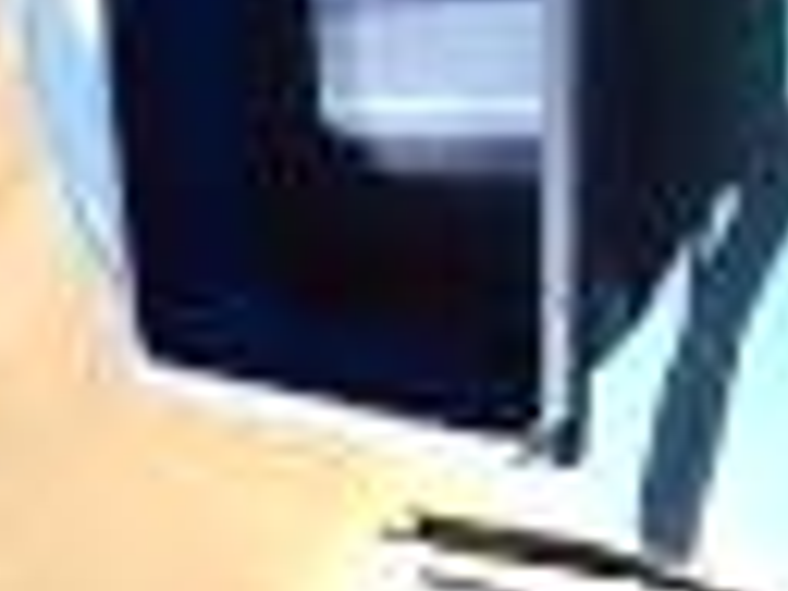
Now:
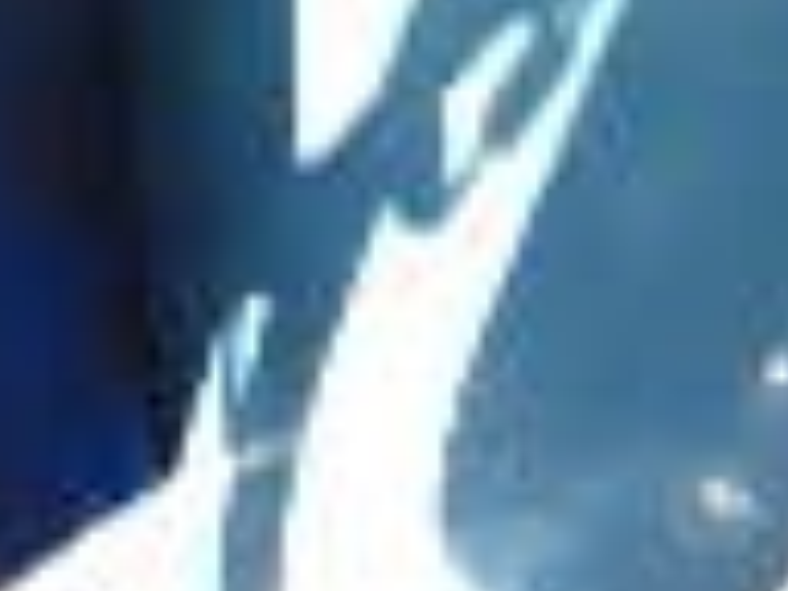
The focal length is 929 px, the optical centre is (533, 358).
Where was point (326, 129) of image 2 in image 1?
out of view
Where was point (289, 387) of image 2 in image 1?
[759, 252]
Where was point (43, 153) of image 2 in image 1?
[604, 76]
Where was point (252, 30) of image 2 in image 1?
[754, 1]
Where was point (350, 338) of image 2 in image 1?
out of view
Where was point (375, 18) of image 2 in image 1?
out of view
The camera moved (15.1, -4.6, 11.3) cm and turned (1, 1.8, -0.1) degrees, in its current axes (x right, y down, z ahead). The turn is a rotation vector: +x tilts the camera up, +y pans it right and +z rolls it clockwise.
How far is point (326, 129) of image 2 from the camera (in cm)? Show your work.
In image 1: out of view, so can't triangulate
Depth by eye ≈ 23.5 cm
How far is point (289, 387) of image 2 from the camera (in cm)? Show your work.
In image 1: (759, 252)
Lens distortion: small
Without the rotation = (759, 252) rotated by (-1, -1.8, 0.1) degrees = (728, 269)
Shift in x = 728 - 289 = 439 px
Pixels from centre = 728 - 533 = 195 px
Depth = (focal length · move right - pixels from centre · move ahead) / shift = (929 · 15.1 - 195 · 11.3) / 439 = (14027.9 - 2203.5) / 439 = 11824.4 / 439 = 26.9 cm
